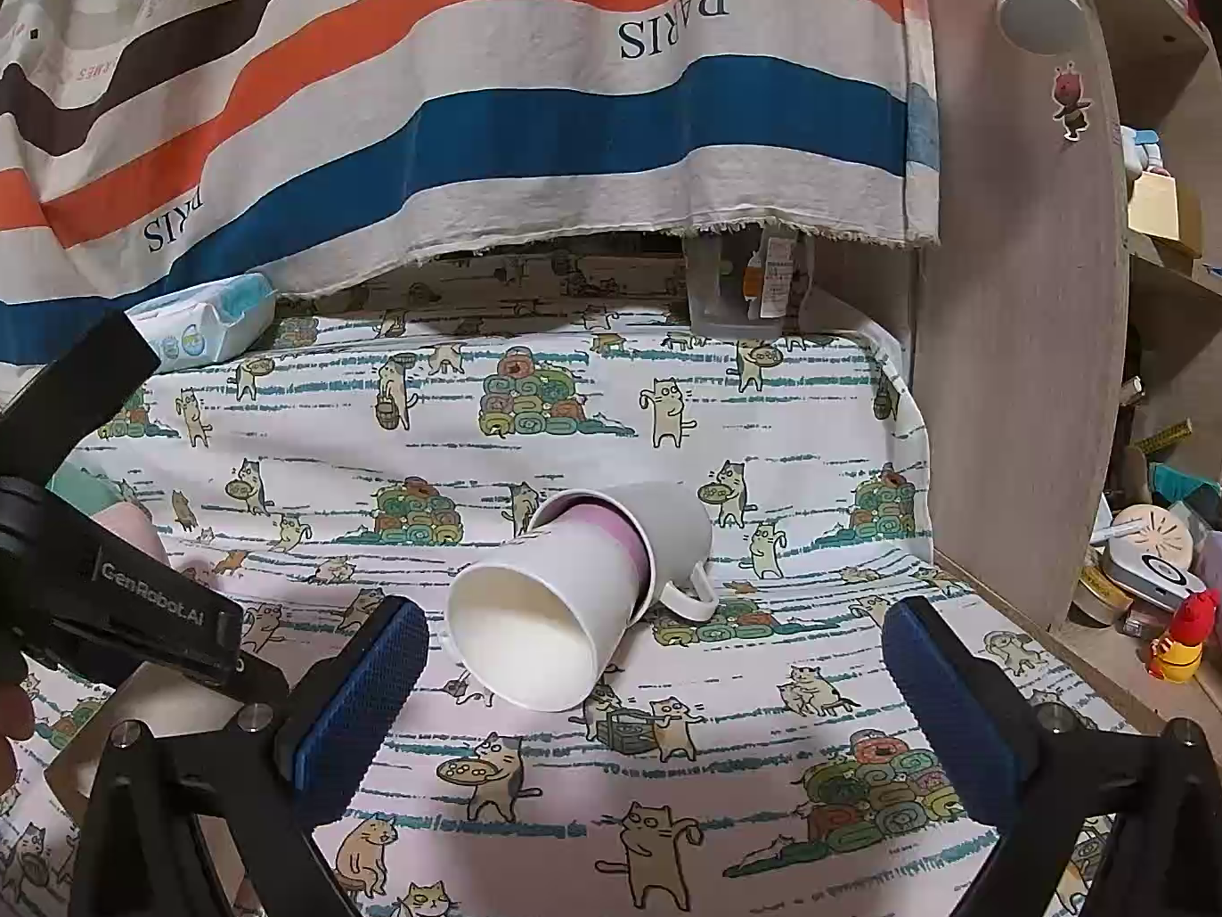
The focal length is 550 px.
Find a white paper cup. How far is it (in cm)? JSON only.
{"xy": [535, 618], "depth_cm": 26.8}
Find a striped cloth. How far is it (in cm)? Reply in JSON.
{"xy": [318, 62], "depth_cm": 30.3}
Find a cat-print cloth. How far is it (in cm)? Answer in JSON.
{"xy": [744, 814], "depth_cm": 17.7}
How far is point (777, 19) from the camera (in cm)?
27.4
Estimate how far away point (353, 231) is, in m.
0.37
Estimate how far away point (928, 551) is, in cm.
39.7
